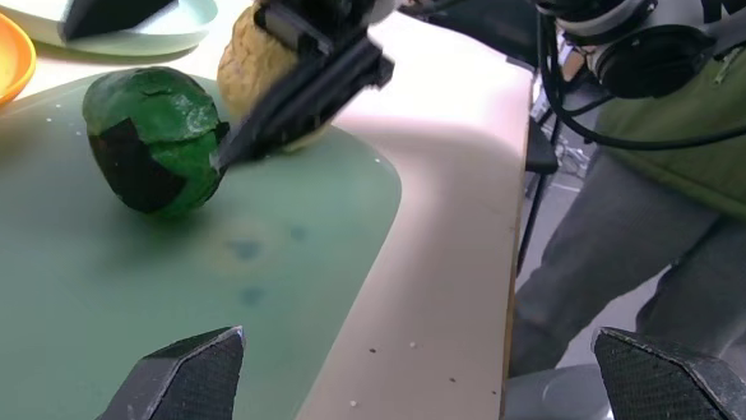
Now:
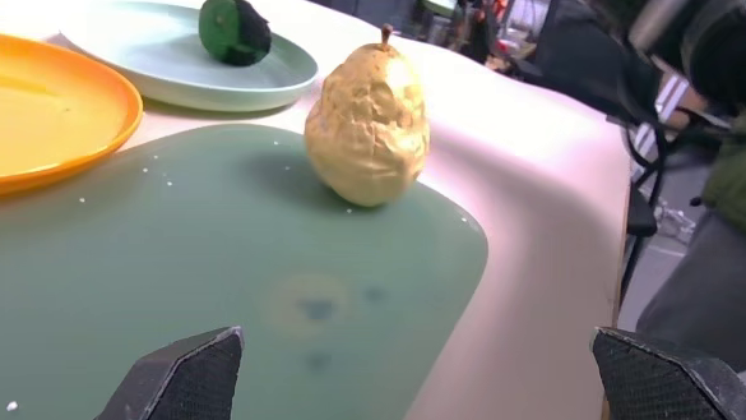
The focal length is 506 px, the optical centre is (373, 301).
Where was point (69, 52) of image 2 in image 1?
out of view
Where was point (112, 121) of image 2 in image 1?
[4, 68]
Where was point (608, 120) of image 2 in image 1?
[509, 61]
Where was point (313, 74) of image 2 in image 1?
[214, 15]
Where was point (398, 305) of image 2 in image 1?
[322, 243]
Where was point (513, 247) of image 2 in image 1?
[424, 185]
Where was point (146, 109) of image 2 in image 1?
[39, 54]
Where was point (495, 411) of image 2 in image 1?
[415, 329]
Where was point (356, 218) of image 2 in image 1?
[275, 163]
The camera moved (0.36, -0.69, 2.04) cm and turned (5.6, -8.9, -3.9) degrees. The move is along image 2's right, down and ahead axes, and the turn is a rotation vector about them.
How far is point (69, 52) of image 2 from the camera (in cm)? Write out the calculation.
Same point in image 1: out of view, so can't triangulate
Depth by eye ≈ 32.5 cm
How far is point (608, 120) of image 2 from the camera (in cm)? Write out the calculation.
Same point in image 1: (509, 61)
Lens distortion: small
With the camera's turn undone = (509, 61) rotated by (-5.6, 8.9, 3.9) degrees = (605, 120)
Shift in x = 605 - 608 = -3 px, too small to triangulate
Depth by eye ≈ 67.3 cm
